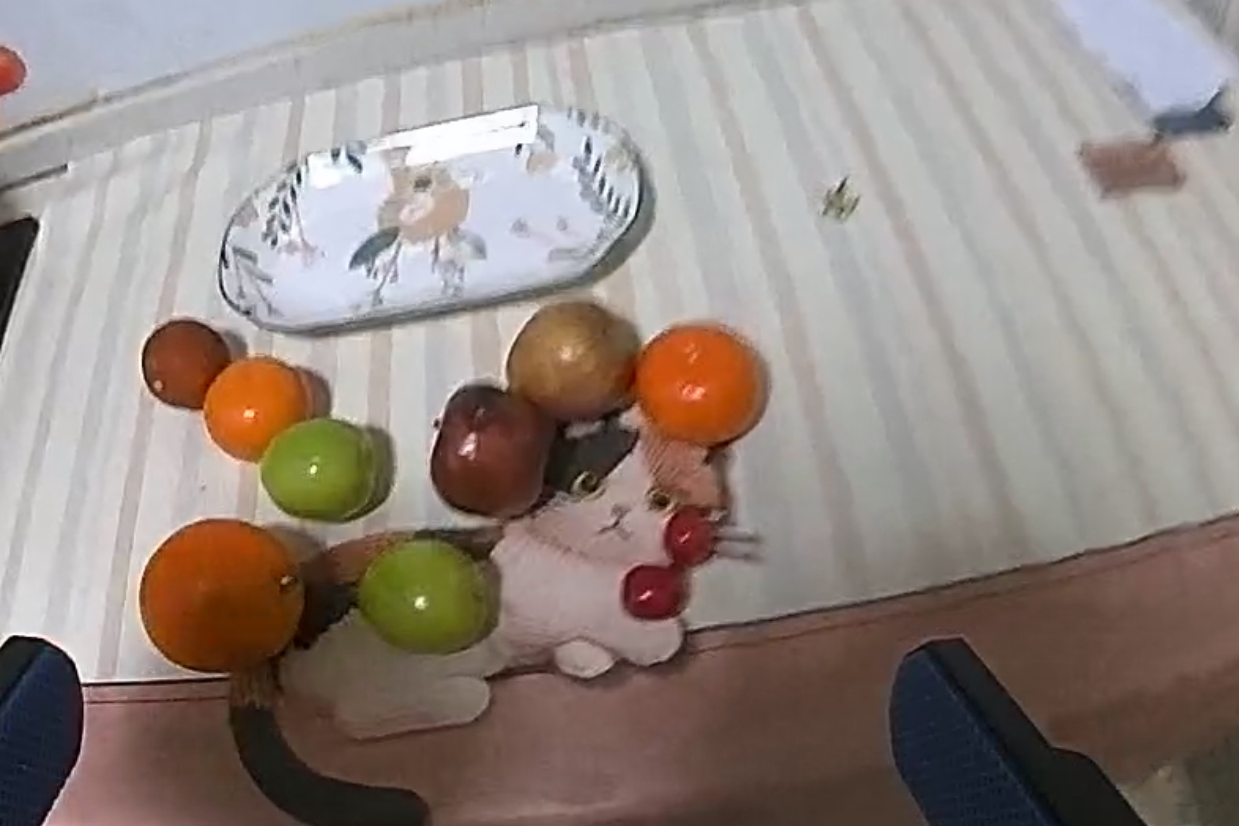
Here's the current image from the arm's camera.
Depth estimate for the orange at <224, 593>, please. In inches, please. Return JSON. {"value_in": 17.5}
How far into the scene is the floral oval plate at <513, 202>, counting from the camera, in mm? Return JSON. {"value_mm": 627}
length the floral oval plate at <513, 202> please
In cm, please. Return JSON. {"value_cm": 28.1}
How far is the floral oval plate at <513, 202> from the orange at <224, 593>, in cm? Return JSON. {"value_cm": 31.5}
